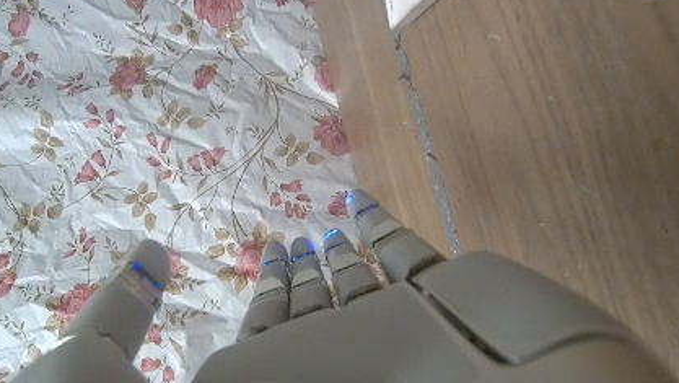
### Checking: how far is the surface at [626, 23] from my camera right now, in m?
Approx. 0.125m

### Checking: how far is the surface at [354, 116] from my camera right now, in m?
Approx. 0.471m

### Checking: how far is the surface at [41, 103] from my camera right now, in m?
Approx. 0.497m

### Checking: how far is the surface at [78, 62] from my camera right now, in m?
Approx. 0.538m

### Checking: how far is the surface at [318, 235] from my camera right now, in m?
Approx. 0.505m

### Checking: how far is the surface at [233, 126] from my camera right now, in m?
Approx. 0.524m

